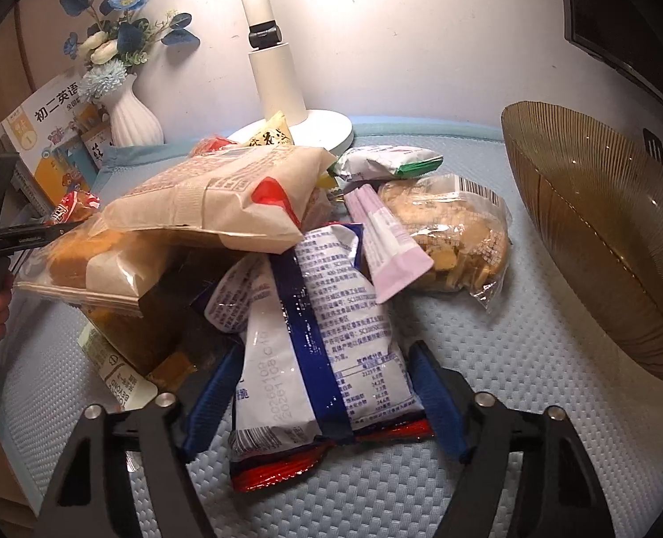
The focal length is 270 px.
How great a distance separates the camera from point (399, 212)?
0.140 meters

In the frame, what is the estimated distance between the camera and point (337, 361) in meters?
0.089

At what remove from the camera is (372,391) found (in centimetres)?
8.6

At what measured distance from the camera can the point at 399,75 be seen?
0.891 feet

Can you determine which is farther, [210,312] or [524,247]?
[524,247]

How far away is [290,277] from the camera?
4.04 inches

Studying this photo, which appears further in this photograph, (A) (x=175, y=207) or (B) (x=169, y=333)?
(B) (x=169, y=333)

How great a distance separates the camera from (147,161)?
337 millimetres

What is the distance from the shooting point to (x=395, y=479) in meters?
0.087

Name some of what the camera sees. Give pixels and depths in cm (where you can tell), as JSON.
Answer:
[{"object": "white vase", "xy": [131, 117], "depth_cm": 30.3}, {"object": "white lamp", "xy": [280, 94], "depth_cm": 24.7}, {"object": "tan paper-look bag", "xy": [218, 196], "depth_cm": 8.8}, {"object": "pink packet", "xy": [391, 241]}, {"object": "amber ribbed glass bowl", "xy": [599, 232]}, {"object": "green-edged white packet", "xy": [382, 161], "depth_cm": 16.6}]

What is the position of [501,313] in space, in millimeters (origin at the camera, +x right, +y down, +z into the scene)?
(91, 23, 125)

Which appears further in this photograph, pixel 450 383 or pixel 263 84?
pixel 263 84

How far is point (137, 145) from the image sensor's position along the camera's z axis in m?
0.330

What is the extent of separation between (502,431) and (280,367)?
75 millimetres

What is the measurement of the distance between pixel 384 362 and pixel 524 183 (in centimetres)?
11.2

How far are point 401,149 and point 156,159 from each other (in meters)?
0.365

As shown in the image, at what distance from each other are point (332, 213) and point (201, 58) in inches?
13.99

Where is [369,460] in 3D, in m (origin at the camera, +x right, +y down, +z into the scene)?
(0.017, 0.080, 0.094)
